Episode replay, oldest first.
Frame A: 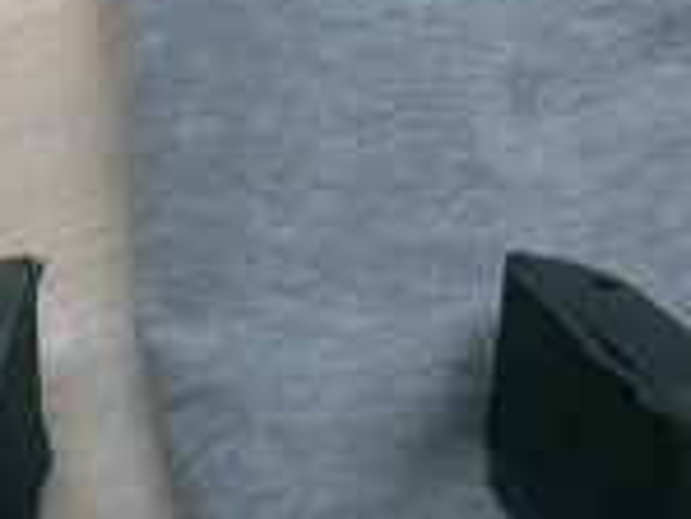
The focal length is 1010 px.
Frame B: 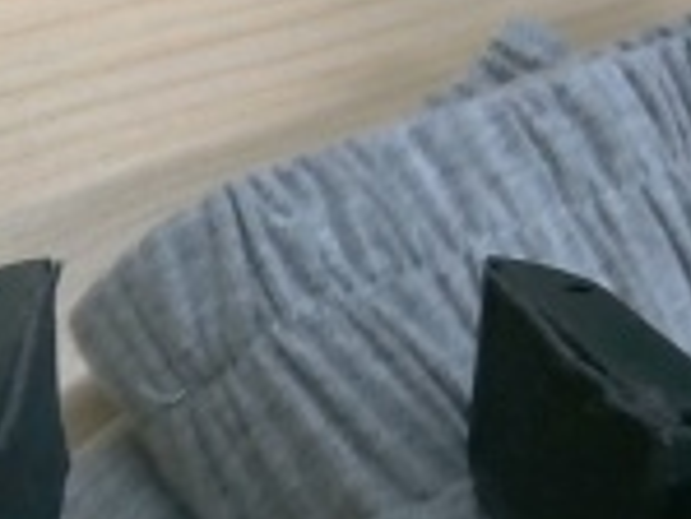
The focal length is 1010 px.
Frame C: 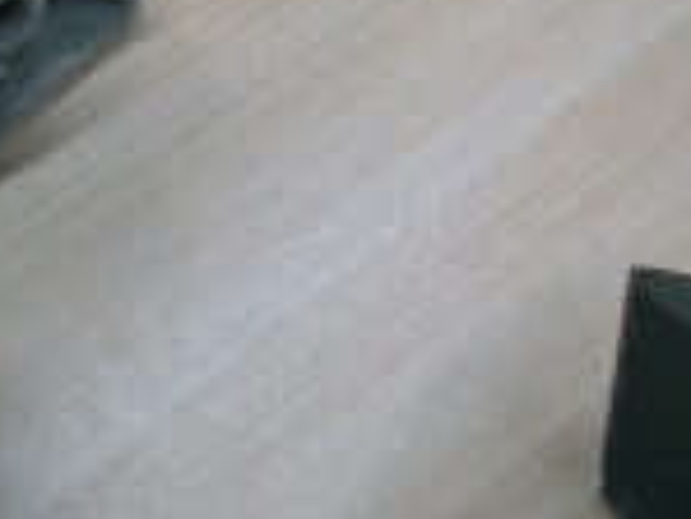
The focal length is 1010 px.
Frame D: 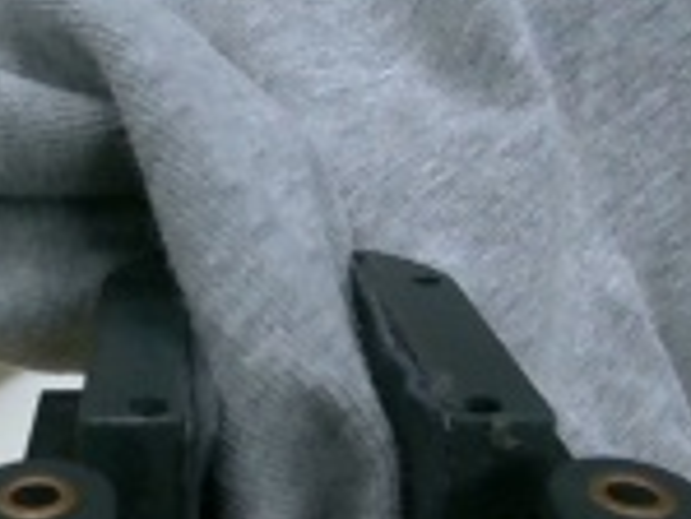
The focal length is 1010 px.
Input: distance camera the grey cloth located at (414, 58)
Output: 11.8 centimetres
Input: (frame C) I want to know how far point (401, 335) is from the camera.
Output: 11.6 centimetres
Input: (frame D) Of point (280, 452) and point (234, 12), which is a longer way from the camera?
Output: point (234, 12)
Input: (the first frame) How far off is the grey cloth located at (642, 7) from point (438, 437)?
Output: 6.6 centimetres
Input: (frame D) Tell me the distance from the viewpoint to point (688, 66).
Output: 13.1 centimetres
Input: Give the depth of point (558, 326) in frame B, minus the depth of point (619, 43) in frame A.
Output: -3.8 centimetres
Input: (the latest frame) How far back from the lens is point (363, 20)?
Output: 11.9 centimetres
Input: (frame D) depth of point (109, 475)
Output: 7.1 centimetres
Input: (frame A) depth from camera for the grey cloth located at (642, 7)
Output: 13.3 centimetres
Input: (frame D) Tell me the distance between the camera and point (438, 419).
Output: 7.6 centimetres
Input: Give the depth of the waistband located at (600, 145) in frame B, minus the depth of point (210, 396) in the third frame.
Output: 5.0 centimetres
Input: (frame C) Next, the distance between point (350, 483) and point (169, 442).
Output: 1.9 centimetres
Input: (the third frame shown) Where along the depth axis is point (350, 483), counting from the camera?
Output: 10.6 centimetres
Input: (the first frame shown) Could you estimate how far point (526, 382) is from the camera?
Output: 9.1 centimetres
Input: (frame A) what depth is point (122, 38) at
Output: 12.4 centimetres
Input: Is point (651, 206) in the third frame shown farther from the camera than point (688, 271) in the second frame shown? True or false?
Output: false
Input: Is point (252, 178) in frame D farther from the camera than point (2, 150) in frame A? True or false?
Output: false
